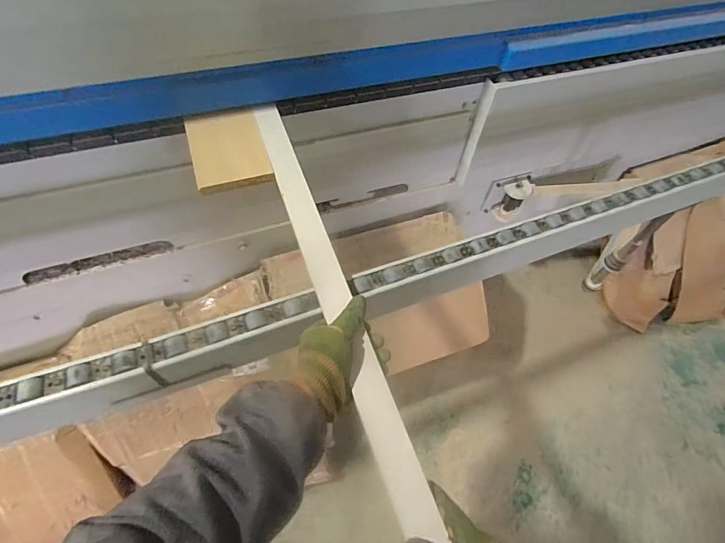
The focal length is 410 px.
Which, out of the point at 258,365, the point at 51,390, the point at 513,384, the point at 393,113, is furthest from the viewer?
the point at 513,384

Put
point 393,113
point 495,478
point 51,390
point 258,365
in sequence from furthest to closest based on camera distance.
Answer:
point 495,478 → point 258,365 → point 393,113 → point 51,390

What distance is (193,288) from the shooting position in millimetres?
1141

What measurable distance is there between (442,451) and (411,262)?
1.034 metres

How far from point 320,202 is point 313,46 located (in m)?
0.386

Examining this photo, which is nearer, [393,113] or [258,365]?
[393,113]

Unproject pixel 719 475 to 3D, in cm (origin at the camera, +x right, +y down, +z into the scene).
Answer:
(126.8, 72.4, 143.9)

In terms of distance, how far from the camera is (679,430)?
1486 mm

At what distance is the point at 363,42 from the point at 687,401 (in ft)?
5.850

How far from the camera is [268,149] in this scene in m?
0.710

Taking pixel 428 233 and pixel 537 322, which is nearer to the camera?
pixel 428 233

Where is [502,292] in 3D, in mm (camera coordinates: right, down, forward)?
(561, 81, 1634)

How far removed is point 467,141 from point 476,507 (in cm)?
114.5

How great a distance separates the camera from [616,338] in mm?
1662

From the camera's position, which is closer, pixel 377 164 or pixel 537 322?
pixel 377 164

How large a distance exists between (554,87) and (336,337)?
1022 millimetres

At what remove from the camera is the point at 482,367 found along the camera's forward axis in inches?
60.51

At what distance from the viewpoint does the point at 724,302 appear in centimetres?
169.4

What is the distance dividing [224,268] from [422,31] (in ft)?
2.469

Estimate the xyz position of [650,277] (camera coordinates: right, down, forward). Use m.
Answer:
(1.136, 0.021, 1.578)

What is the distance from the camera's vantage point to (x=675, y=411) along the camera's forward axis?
1.481 metres

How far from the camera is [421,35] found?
827mm

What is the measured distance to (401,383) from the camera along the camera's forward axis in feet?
4.979
